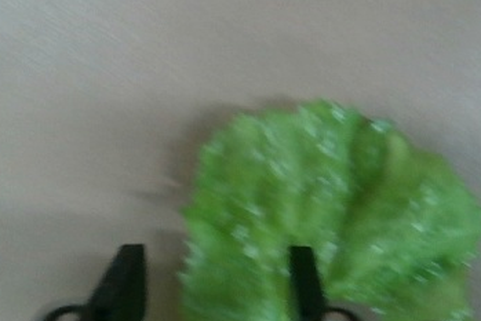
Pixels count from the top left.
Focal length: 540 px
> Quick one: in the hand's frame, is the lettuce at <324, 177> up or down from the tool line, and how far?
It's 33 millimetres up in the gripper's frame.
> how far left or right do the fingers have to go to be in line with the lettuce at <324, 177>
Something like 36 millimetres right.
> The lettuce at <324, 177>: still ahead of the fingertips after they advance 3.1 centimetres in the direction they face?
No.
